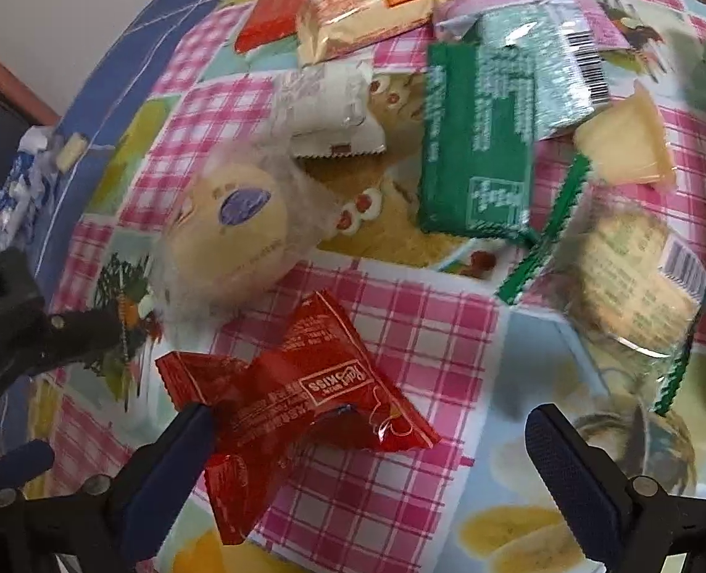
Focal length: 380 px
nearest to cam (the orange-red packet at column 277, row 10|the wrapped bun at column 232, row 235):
the wrapped bun
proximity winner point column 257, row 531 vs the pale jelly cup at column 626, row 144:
the pale jelly cup at column 626, row 144
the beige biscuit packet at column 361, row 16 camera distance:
0.172 m
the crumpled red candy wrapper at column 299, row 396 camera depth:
0.096 m
